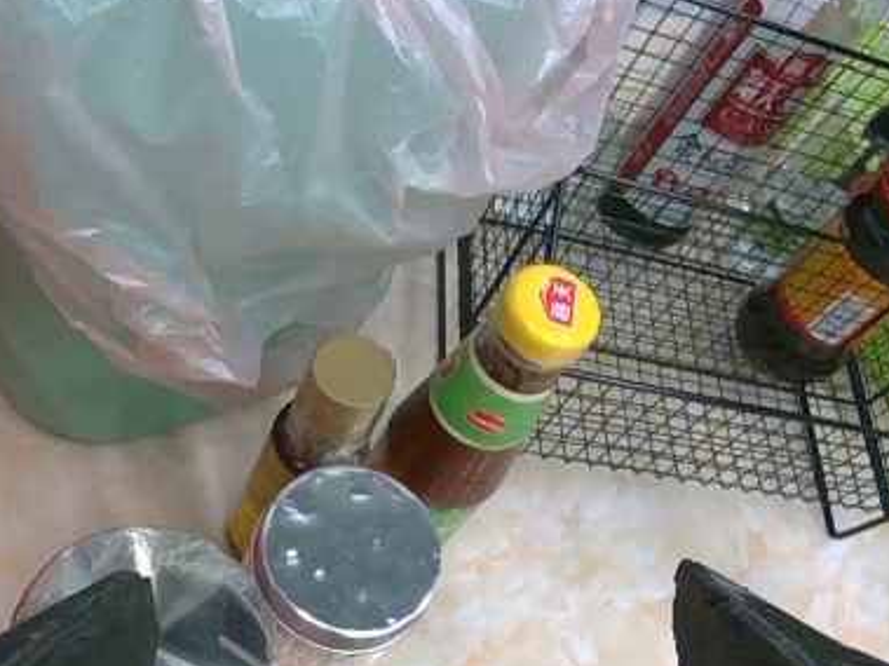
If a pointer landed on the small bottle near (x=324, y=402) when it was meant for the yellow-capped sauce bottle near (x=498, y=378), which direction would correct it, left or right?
Right.

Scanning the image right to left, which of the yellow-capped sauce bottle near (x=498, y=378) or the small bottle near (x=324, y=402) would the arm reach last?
The small bottle.

